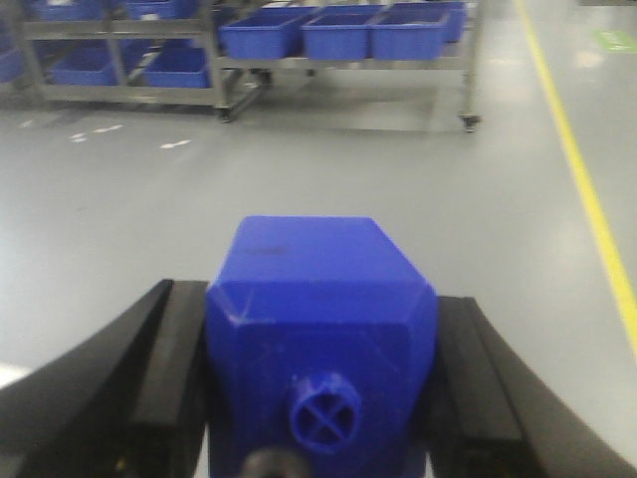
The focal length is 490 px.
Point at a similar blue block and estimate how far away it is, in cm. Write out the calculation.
Position in the image: (321, 318)
Edge pixels: (208, 347), (433, 347)
Span in pixels = 433 − 208 = 225 px
Physical span ≈ 4.2 cm
Depth = focal length × physical span / span in pixels = 490 × 4.2 / 225 = 9.1 cm
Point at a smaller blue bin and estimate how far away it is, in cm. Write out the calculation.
Position in the image: (332, 37)
Edge pixels: (304, 38), (370, 35)
Span in pixels = √((370 − 304)² + (38 − 35)²) = 66 px
Physical span ≈ 34.0 cm
Depth = focal length × physical span / span in pixels = 490 × 34.0 / 66 = 252.4 cm
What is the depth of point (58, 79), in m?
3.242
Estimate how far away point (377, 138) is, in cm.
263.1
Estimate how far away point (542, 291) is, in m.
1.546
